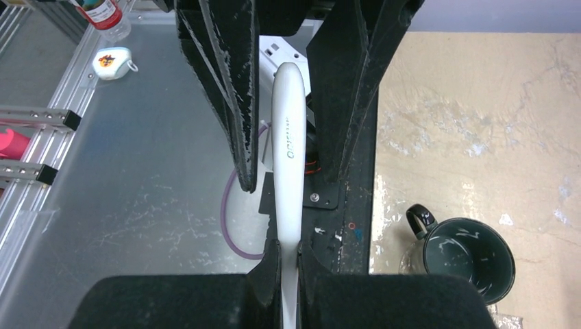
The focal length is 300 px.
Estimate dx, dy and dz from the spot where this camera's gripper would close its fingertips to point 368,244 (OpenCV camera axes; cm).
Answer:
(10.5, 7.2, 27.6)

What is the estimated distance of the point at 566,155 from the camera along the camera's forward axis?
1.394 ft

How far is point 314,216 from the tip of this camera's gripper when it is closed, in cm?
29.6

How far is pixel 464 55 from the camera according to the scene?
50.9 centimetres

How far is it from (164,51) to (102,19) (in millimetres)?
126

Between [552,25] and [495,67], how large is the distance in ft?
0.481

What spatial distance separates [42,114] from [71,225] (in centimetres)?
23.3

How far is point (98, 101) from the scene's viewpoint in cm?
57.2

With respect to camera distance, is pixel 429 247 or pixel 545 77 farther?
pixel 545 77

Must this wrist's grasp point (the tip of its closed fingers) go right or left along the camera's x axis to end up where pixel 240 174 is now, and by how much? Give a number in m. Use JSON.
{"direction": "left", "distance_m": 0.022}

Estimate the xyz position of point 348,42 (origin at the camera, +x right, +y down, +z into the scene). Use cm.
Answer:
(2.1, -5.0, 11.8)

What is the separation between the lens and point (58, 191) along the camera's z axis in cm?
50.9

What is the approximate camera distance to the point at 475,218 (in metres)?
0.410

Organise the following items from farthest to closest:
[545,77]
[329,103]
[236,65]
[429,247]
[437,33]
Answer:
[437,33] → [545,77] → [429,247] → [329,103] → [236,65]

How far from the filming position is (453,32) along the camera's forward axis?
531mm

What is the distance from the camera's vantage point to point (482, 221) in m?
0.408

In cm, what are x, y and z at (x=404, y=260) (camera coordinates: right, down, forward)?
(14.8, 12.6, 40.2)

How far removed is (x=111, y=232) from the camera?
0.467 m

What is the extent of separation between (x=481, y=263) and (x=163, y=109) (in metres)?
0.551

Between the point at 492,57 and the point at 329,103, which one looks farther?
the point at 492,57

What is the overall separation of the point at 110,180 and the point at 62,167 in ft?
0.354

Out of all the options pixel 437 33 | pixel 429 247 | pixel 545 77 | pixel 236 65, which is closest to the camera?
pixel 236 65

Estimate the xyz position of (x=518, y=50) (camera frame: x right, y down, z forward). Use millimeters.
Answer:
(378, -200, 499)

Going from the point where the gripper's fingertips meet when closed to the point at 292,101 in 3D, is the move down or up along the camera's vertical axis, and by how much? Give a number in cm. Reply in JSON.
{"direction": "up", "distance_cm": 6.4}

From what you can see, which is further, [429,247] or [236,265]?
[236,265]

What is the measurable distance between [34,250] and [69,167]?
5.68 inches

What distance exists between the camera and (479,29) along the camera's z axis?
0.548 metres
